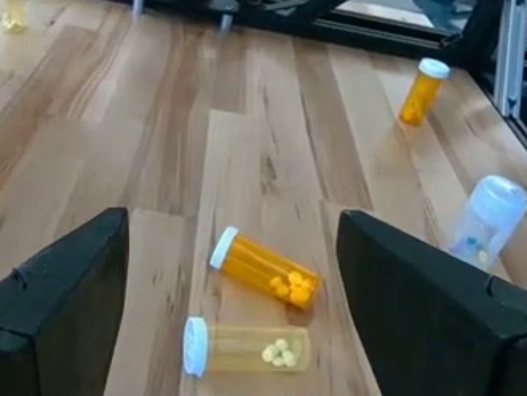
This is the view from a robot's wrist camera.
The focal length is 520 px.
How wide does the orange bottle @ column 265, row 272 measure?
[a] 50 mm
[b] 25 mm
b

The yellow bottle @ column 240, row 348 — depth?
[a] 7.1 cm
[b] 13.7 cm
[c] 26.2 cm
c

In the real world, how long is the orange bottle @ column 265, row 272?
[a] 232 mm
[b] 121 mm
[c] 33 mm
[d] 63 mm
d

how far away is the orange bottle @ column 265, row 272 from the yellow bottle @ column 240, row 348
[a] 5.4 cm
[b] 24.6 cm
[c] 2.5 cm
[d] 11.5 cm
a

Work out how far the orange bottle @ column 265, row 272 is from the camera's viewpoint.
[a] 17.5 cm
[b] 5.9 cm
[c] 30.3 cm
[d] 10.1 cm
c

